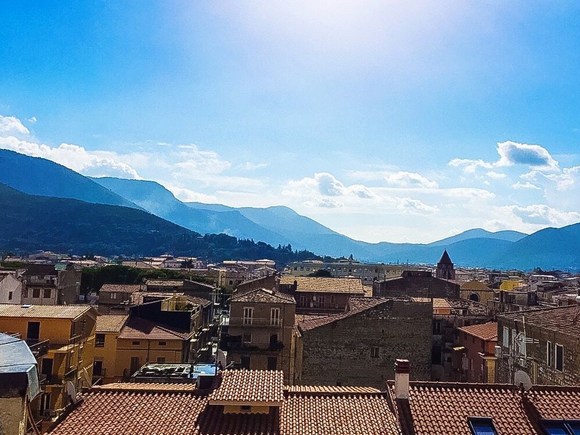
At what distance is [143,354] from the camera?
132ft

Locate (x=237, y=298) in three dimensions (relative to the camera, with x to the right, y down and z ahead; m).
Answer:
(-3.95, 6.19, 40.91)

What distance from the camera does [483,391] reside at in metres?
15.4

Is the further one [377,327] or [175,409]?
[377,327]

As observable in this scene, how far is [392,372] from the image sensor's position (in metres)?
30.9

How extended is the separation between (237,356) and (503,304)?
25804 millimetres

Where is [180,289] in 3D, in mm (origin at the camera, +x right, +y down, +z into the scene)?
(-13882, 9140, 68463)

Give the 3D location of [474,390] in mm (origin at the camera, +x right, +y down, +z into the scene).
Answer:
(5468, 5138, 15455)

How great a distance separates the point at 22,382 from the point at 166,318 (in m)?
39.4

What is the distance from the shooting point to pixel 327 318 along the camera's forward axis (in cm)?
3367

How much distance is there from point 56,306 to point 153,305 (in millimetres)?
11402

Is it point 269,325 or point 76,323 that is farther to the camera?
point 269,325

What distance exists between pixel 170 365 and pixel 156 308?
21221 mm

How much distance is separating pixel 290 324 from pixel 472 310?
1784cm

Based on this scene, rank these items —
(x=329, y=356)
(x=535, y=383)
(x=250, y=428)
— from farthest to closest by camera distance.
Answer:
(x=329, y=356) > (x=535, y=383) > (x=250, y=428)

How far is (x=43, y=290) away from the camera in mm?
62559

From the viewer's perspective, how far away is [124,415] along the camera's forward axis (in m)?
14.6

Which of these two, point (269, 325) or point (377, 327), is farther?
point (269, 325)

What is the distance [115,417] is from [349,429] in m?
6.25

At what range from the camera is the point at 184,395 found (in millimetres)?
15728

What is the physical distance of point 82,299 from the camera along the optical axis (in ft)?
266

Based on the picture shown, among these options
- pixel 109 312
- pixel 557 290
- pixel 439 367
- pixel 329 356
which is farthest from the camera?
pixel 557 290

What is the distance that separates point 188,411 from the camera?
14874 millimetres
